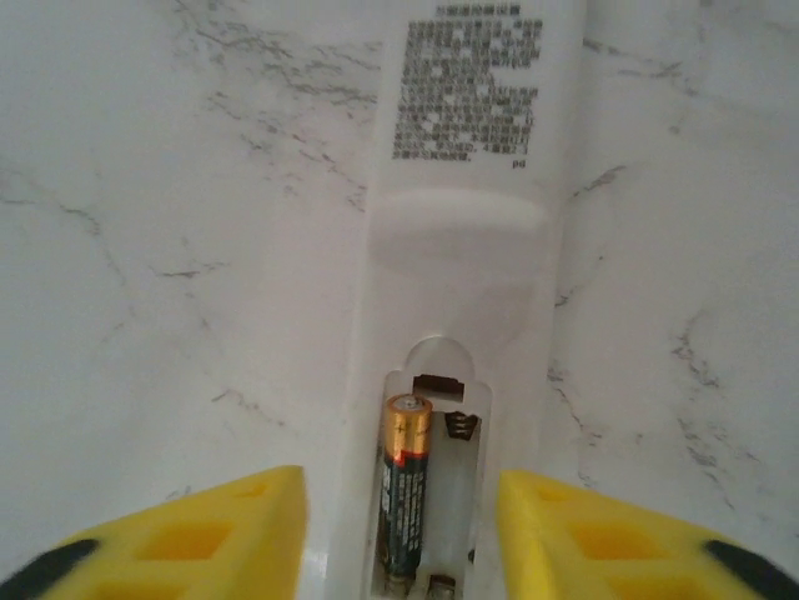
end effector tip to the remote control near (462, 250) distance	5.5 cm.
